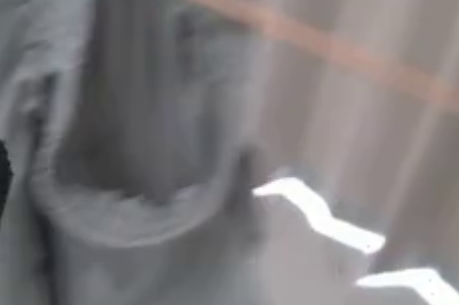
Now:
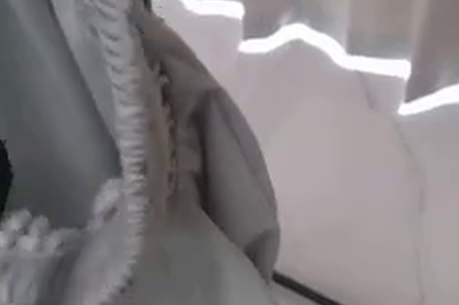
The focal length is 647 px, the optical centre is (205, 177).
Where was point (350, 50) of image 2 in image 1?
[332, 212]
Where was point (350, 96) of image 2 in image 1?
[321, 254]
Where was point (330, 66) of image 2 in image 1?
[305, 227]
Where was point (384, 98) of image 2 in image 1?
[350, 267]
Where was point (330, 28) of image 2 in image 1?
[319, 188]
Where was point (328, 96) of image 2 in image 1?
[302, 249]
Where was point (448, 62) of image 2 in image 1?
[413, 247]
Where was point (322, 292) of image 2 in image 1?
out of view
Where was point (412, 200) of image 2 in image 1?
out of view
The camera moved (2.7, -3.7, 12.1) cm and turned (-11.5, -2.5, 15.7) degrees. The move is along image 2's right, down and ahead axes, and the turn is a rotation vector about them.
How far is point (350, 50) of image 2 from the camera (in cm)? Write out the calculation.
Match in image 1: (332, 212)
Lens distortion: small
With the camera's turn undone = (332, 212) rotated by (11.5, 2.5, -15.7) degrees = (350, 42)
Disparity in y = 42 - 50 = -8 px, too small to triangulate
Depth by eye: about 143.3 cm
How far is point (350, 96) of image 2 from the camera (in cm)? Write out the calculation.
Match in image 1: (321, 254)
Lens distortion: small
With the camera's turn undone = (321, 254) rotated by (11.5, 2.5, -15.7) degrees = (349, 87)
Disparity in y = 87 - 96 = -9 px, too small to triangulate
Depth by eye: about 140.8 cm
